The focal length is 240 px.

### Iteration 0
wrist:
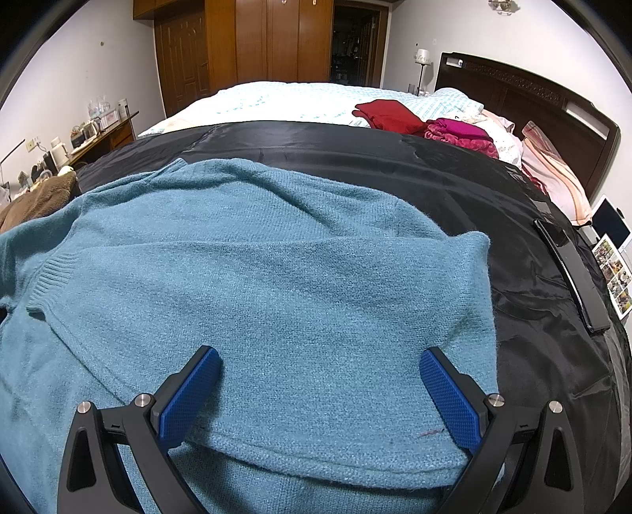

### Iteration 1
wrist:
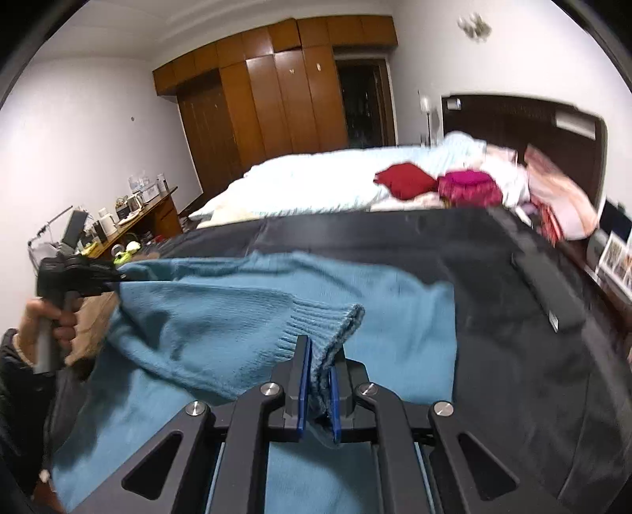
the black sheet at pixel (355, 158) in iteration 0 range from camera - 254 mm
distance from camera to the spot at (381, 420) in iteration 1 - 62 mm
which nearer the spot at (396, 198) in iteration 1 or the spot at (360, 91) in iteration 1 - the spot at (396, 198) in iteration 1
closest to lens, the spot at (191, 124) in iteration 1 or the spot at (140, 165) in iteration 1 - the spot at (140, 165) in iteration 1
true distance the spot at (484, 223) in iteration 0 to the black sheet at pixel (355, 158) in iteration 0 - 159 mm
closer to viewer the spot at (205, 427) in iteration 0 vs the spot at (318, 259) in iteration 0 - the spot at (205, 427) in iteration 0
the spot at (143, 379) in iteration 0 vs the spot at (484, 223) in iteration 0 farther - the spot at (484, 223) in iteration 0
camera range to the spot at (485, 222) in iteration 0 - 203 mm
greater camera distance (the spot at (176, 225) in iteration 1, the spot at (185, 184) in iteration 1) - the spot at (185, 184) in iteration 1
